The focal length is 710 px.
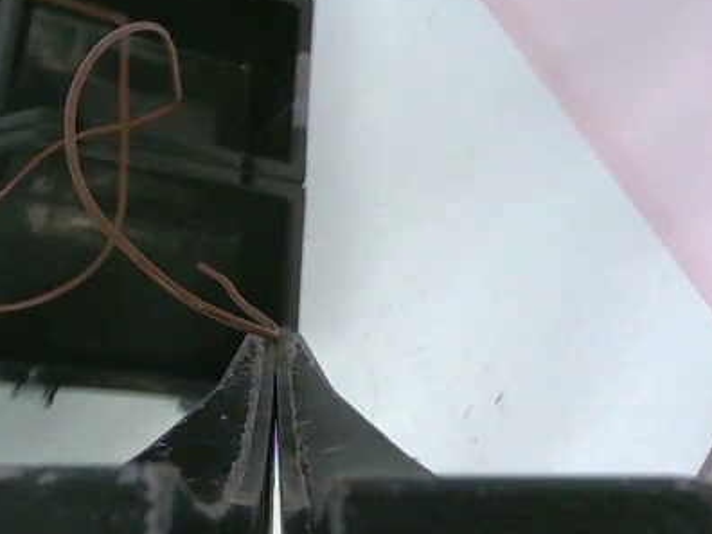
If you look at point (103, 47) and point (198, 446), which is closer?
point (198, 446)

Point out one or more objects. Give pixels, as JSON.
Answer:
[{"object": "cable", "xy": [121, 99]}]

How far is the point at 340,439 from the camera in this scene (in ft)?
0.288

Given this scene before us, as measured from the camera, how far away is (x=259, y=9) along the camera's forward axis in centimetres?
41.1

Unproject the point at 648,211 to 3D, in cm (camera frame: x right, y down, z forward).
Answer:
(25.3, -4.9, 64.0)

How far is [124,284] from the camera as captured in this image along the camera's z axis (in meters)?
0.394

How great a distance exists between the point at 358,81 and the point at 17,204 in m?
0.263

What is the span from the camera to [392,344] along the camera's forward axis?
1.568 feet

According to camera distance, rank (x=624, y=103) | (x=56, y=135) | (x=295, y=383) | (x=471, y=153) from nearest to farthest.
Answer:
(x=295, y=383) < (x=56, y=135) < (x=471, y=153) < (x=624, y=103)

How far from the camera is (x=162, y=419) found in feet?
1.277

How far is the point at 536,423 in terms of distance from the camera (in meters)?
0.523

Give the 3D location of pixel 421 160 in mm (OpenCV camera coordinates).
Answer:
(48, -79, 530)

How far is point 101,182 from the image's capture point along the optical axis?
0.360m

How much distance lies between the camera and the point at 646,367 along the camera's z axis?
1.952 feet

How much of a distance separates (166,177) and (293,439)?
0.925 feet

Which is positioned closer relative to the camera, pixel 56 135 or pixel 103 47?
pixel 56 135

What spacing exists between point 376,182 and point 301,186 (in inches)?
5.30

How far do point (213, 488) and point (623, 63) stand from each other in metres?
0.584
